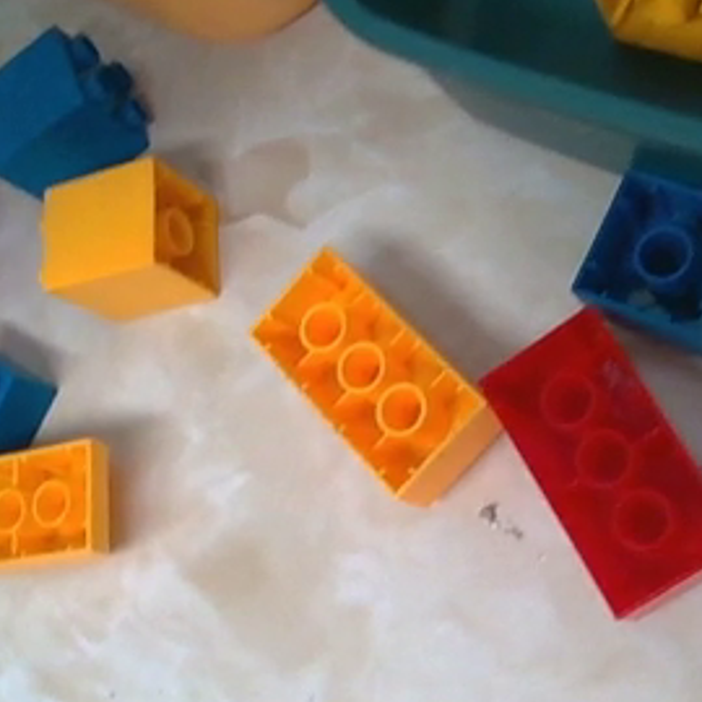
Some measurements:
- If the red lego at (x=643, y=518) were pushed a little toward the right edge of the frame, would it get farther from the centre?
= yes
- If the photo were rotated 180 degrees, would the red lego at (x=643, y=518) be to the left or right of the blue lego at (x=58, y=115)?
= left
